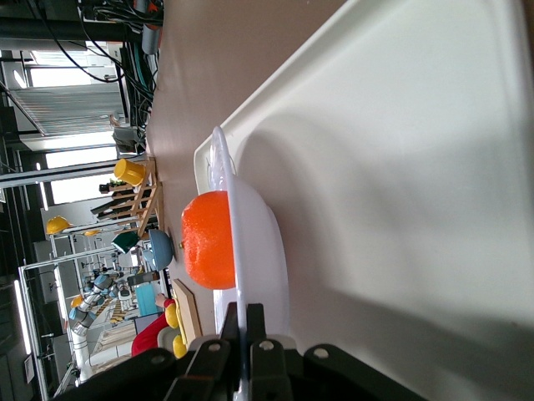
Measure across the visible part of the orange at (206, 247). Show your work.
Actual size: about 6.3 cm
Opposite edges: (202, 194), (210, 288)
Size in pixels = sqrt((210 - 202)^2 + (288 - 194)^2) = 94 px
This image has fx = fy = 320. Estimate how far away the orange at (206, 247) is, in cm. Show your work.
Distance from the camera = focal length * actual size / size in pixels = 320 * 6.3 / 94 = 21.4 cm
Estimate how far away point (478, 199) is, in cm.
10.0
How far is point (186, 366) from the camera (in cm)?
11.2
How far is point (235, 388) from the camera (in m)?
0.128
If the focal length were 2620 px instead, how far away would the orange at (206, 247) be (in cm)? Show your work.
Distance from the camera = focal length * actual size / size in pixels = 2620 * 6.3 / 94 = 175.6 cm
